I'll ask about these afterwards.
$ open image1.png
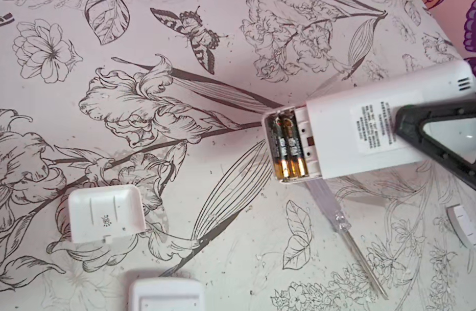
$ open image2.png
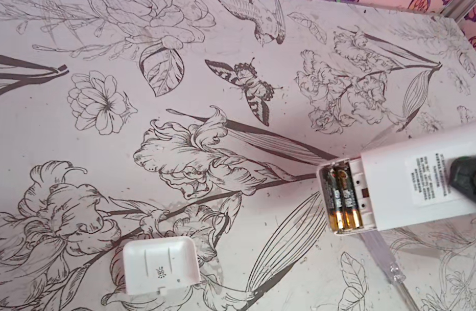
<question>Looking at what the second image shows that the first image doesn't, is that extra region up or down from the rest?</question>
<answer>up</answer>
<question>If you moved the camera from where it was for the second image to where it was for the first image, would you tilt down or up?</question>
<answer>down</answer>
